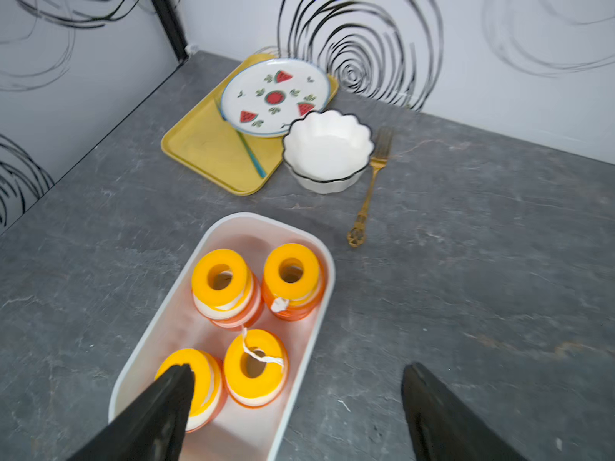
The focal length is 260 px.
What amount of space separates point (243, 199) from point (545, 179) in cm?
46.0

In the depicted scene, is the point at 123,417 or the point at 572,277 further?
the point at 572,277

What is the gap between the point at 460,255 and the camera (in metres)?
0.354

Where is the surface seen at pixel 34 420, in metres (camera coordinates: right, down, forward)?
(-0.315, 0.204, 0.284)

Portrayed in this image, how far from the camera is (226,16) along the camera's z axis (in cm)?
54.0

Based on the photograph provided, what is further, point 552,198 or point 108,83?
point 108,83

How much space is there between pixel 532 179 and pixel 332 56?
39.4 centimetres

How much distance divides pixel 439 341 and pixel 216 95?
1.806 feet

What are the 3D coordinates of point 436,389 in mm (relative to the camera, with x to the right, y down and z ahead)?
(38, 44, 79)

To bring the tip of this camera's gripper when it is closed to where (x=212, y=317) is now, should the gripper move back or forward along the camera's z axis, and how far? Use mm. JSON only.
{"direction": "forward", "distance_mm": 179}

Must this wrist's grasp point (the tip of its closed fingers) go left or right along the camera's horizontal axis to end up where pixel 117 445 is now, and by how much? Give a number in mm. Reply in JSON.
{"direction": "left", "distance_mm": 40}

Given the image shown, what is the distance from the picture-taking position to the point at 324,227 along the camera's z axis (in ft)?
1.247

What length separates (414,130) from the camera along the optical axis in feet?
1.502

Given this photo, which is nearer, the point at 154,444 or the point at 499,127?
the point at 154,444

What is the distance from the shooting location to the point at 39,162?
46.8 centimetres

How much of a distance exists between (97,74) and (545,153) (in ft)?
2.716

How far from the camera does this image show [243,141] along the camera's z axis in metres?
0.458

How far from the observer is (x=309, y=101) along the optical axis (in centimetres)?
48.1

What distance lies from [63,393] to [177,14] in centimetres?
70.9

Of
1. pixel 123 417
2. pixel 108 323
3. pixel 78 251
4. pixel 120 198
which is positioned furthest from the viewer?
pixel 120 198

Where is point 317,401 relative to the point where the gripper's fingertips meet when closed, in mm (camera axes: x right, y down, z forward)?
(14, 125, 189)

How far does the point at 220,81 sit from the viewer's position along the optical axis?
1.802 feet

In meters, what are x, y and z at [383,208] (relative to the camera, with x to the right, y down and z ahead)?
(0.112, -0.031, 0.390)

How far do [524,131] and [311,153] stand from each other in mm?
361

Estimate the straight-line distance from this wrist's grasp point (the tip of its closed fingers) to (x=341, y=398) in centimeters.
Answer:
22.9

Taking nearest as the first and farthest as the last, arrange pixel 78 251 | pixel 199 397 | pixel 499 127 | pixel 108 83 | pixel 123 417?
pixel 123 417
pixel 199 397
pixel 78 251
pixel 499 127
pixel 108 83

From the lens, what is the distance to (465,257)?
0.352 meters
